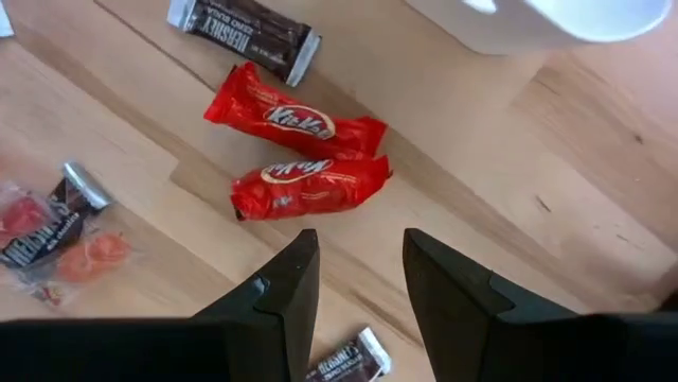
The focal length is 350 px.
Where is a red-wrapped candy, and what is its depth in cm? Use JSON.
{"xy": [250, 106], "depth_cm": 16.7}
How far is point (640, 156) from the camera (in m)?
0.186
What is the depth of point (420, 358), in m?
0.218
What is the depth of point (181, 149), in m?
0.198
